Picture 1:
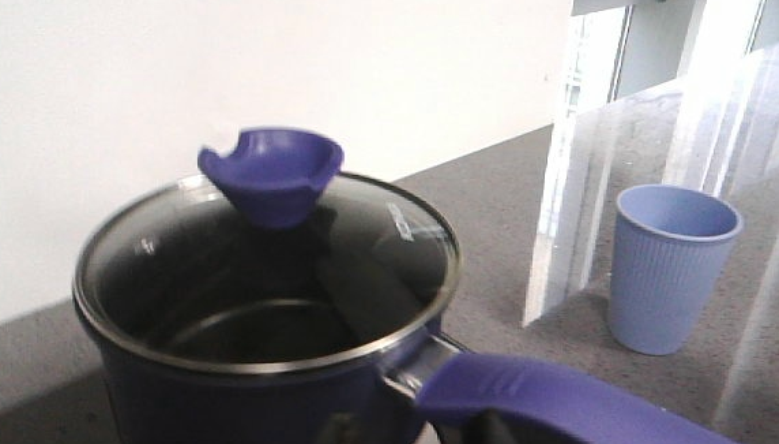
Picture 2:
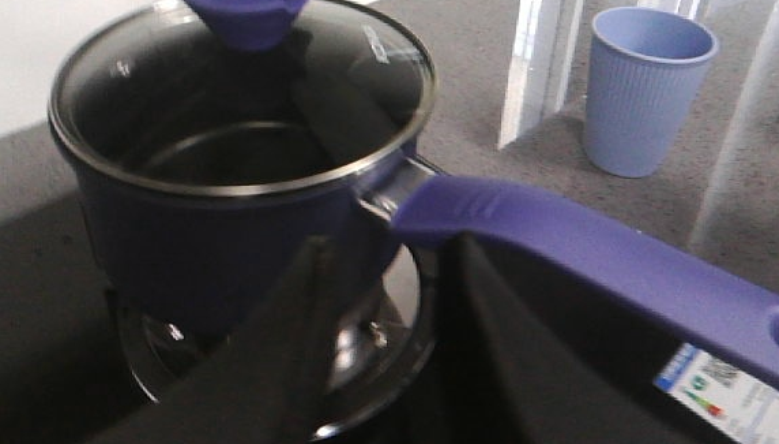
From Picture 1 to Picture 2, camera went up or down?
down

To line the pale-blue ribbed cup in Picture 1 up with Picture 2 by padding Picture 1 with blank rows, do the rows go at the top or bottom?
bottom

